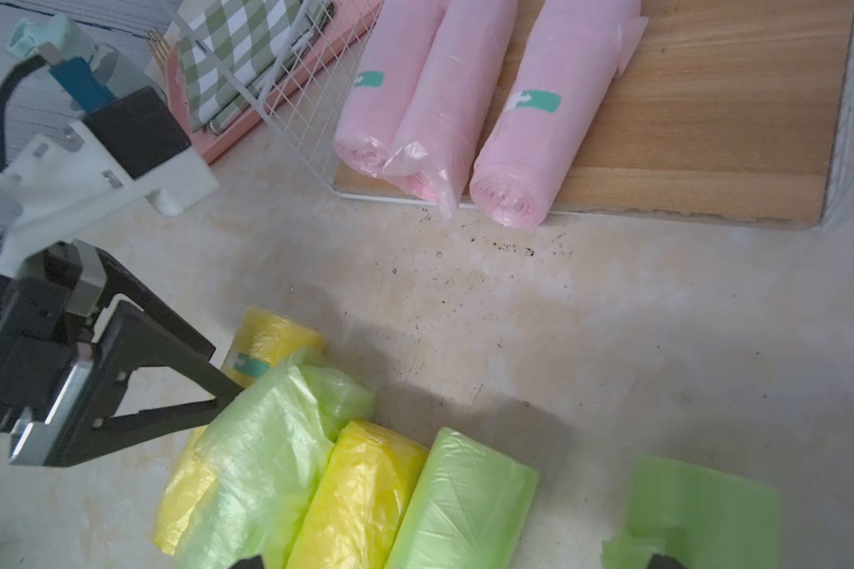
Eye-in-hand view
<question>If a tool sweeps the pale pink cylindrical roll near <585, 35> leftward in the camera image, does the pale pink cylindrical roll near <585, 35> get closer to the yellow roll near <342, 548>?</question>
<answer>yes</answer>
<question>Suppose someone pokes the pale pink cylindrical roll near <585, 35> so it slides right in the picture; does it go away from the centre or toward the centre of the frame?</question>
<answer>away from the centre</answer>
